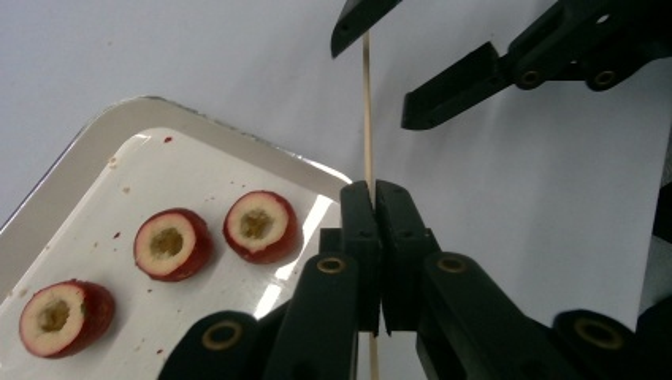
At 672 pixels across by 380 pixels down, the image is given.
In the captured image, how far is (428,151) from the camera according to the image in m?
0.17

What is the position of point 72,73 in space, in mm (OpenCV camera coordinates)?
(-153, -68, 199)

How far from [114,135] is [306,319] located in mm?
166

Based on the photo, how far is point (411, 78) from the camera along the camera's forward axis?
0.19 metres

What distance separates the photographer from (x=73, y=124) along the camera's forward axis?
186 mm

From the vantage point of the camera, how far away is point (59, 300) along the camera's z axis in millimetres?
135

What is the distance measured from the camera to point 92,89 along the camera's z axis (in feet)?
0.64

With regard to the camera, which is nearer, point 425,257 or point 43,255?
point 425,257

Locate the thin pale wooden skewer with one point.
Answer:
(366, 102)

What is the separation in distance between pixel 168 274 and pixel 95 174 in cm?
7.6

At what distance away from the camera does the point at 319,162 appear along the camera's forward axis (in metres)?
0.17

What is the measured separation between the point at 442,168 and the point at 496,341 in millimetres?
127

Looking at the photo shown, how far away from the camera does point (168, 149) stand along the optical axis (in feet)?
0.57

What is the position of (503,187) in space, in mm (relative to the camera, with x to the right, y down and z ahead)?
(81, -1, 164)

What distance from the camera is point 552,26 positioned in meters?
0.11

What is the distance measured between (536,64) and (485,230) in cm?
7.5

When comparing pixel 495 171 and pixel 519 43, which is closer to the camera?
pixel 519 43

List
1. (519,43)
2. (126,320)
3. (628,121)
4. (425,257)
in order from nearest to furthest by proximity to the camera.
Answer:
(425,257)
(519,43)
(126,320)
(628,121)
